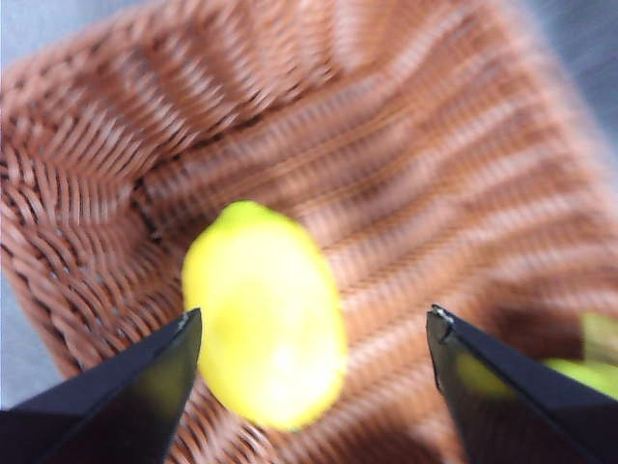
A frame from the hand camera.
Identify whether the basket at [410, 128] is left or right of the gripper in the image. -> Right.
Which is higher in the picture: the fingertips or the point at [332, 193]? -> The point at [332, 193].
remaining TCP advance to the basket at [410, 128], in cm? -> 10.6 centimetres.
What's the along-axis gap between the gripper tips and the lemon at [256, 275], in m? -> 0.021 metres.
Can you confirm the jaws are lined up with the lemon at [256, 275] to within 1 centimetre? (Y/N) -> N.
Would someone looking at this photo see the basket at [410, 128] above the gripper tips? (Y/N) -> Y.
